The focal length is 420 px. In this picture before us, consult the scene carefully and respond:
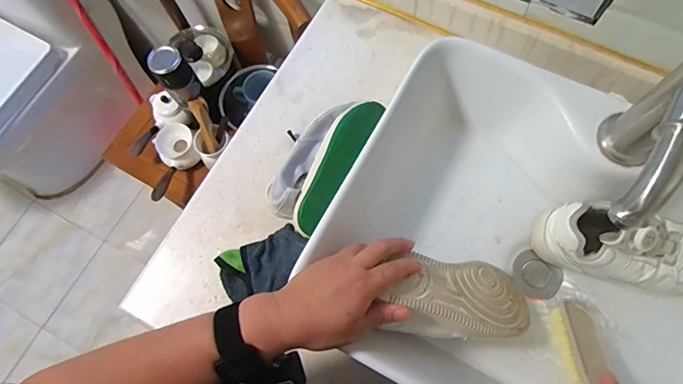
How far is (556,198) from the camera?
508mm

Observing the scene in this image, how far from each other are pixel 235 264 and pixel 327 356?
15.8 centimetres

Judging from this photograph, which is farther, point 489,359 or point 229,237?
point 229,237

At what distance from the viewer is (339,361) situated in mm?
490

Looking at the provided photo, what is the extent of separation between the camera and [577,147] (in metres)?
0.467

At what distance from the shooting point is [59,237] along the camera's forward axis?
4.879 feet

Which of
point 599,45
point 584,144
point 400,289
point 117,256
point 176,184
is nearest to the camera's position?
point 400,289

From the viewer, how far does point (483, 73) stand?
19.30 inches

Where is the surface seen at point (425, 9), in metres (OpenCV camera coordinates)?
(0.127, -0.271, 0.627)

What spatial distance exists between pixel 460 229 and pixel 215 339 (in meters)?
0.309

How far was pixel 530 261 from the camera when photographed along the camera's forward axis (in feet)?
1.640

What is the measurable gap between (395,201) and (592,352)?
10.59 inches

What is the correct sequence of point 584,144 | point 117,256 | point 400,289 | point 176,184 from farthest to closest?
point 117,256, point 176,184, point 584,144, point 400,289

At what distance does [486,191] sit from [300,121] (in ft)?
0.903

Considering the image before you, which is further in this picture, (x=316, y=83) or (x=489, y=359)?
(x=316, y=83)

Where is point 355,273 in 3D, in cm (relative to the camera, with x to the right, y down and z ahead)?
(1.3, 7.2, 36.6)

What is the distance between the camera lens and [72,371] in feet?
1.092

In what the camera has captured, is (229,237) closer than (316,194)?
No

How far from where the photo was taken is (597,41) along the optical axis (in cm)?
53.9

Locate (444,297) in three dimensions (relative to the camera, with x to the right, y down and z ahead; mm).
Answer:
(101, 103, 400)

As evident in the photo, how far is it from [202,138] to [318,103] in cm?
41.6

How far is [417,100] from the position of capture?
52.3cm

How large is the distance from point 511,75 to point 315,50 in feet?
0.992
